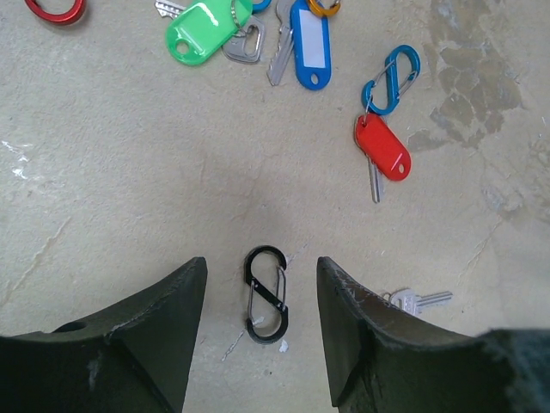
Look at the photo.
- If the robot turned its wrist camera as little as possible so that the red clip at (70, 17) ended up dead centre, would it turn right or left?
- left
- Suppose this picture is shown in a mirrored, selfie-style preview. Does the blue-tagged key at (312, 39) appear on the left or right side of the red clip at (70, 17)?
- left
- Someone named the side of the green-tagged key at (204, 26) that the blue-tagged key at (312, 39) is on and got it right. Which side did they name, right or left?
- right
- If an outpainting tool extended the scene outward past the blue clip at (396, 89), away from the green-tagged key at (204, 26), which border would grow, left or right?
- right
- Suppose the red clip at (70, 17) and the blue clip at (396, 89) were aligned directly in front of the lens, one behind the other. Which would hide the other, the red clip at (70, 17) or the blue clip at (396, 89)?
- the red clip
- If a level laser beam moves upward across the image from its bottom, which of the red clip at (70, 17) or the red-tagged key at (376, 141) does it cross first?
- the red-tagged key
